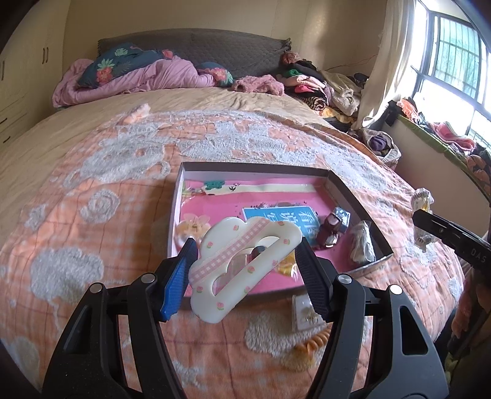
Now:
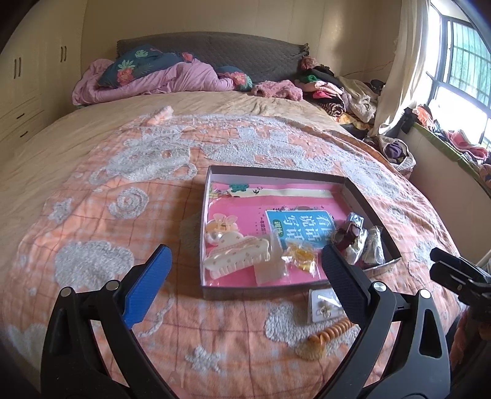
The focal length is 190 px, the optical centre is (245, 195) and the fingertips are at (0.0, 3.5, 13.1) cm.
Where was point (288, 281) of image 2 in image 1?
[268, 287]
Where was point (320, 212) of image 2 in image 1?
[303, 208]
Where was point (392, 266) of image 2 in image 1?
[383, 263]
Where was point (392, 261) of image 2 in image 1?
[384, 258]
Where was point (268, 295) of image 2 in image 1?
[246, 303]
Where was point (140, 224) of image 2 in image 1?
[110, 228]
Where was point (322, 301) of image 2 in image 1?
[307, 307]
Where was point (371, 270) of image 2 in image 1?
[361, 270]
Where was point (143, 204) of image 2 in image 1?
[114, 206]
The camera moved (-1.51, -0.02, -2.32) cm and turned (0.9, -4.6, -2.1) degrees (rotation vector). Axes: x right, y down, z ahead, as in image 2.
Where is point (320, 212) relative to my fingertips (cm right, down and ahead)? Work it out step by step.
In image 1: (303, 208)
Lens distortion: small
Without the rotation = (303, 208) rotated by (-0.9, 4.6, 2.1) degrees = (320, 214)
Disparity in y = 214 − 212 = 2 px, too small to triangulate
Depth ≈ 32.6 cm
Right of the camera ≈ 13.8 cm
Down from the camera ≈ 3.0 cm
Offset = (right, down, depth) − fingertips = (13.8, 3.0, 32.6) − (0.0, 3.5, 13.1) = (13.8, -0.5, 19.5) cm
Is that point where the fingertips would close? no
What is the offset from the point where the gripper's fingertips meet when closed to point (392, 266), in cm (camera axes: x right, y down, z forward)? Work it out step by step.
In image 1: (383, 263)
Lens distortion: too large to triangulate
Depth ≈ 22.1 cm
Right of the camera ≈ 23.7 cm
Down from the camera ≈ 11.4 cm
Offset = (right, down, depth) − fingertips = (23.7, 11.4, 22.1) − (0.0, 3.5, 13.1) = (23.7, 7.9, 9.0) cm
Is that point where the fingertips would close? no
